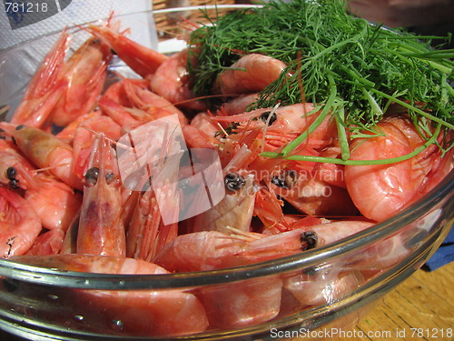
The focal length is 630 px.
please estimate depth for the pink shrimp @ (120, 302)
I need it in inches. About 7.8 inches
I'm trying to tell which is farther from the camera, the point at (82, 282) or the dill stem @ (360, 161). The dill stem @ (360, 161)
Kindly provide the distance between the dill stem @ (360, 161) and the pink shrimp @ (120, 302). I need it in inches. About 3.9 inches
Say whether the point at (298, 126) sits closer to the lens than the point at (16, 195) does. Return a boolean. True
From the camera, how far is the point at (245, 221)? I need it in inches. About 9.3 inches
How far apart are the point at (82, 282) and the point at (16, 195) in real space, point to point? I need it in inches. About 4.8 inches
